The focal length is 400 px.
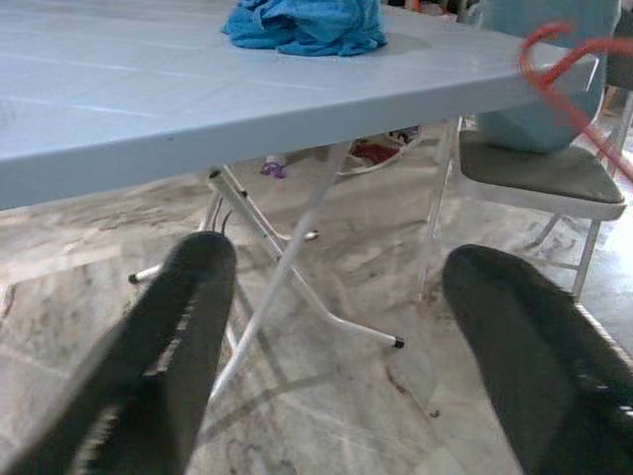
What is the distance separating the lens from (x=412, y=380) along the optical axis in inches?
37.00

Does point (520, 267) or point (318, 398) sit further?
point (318, 398)

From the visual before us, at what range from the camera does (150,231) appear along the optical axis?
131.1 centimetres

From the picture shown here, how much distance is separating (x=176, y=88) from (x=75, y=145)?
12.9 centimetres

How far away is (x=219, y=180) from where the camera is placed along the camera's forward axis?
24.30 inches

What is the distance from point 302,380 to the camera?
36.55 inches

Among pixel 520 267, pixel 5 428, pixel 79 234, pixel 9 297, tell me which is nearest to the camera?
pixel 520 267

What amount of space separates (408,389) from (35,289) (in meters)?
1.026

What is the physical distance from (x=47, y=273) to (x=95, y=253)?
132 millimetres

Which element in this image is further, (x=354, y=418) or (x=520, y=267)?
(x=354, y=418)

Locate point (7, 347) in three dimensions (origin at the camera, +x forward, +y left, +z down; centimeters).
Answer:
(95.2, 74.9, 26.3)

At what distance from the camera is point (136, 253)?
4.013 ft

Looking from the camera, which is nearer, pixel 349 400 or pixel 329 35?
pixel 329 35

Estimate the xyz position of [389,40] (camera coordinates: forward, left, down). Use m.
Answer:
(0.560, -0.095, -0.276)

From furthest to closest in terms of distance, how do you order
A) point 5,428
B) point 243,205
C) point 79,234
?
point 79,234 > point 5,428 > point 243,205

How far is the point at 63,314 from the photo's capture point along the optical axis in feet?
3.393

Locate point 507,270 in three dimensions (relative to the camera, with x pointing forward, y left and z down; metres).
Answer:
(0.085, -0.040, 0.007)

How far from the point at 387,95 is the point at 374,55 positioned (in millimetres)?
146

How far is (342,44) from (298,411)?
28.81 inches

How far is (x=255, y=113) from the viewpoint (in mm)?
324

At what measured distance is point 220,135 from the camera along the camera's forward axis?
0.313m

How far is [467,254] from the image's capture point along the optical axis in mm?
96

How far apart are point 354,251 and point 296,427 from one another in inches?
23.04
